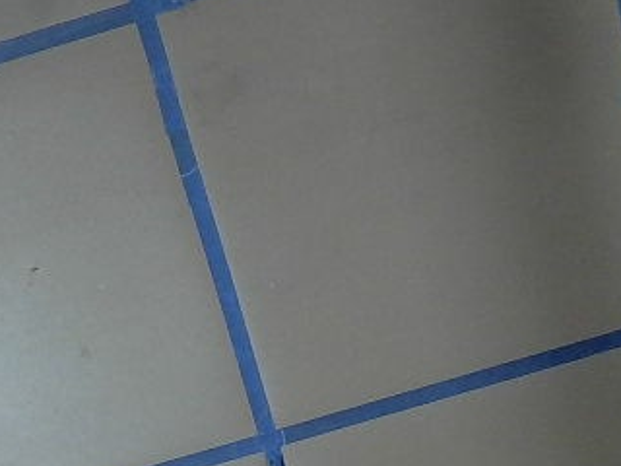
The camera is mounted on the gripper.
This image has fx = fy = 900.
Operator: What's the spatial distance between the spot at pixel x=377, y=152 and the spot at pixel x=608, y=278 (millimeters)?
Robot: 147
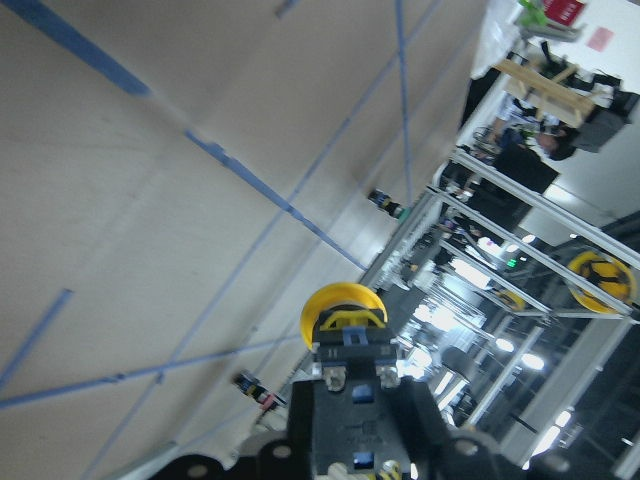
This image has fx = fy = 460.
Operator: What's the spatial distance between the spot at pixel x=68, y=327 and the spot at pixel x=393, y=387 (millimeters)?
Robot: 404
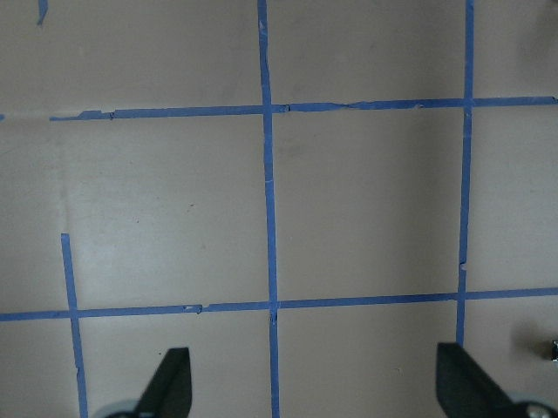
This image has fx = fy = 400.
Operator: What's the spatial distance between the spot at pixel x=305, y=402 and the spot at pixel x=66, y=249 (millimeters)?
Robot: 358
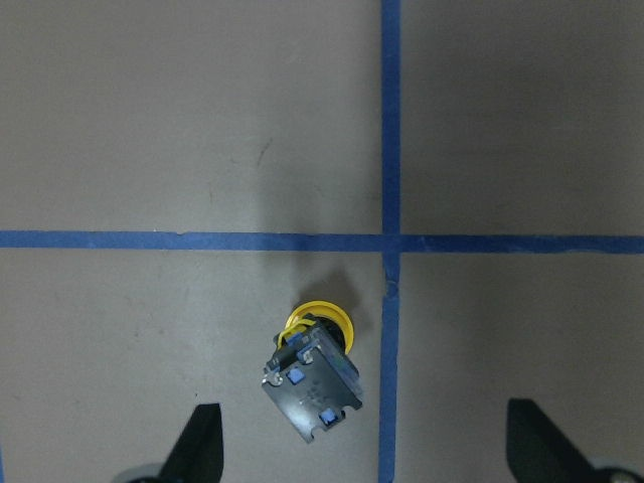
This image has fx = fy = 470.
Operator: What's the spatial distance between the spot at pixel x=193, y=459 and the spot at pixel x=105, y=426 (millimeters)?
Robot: 187
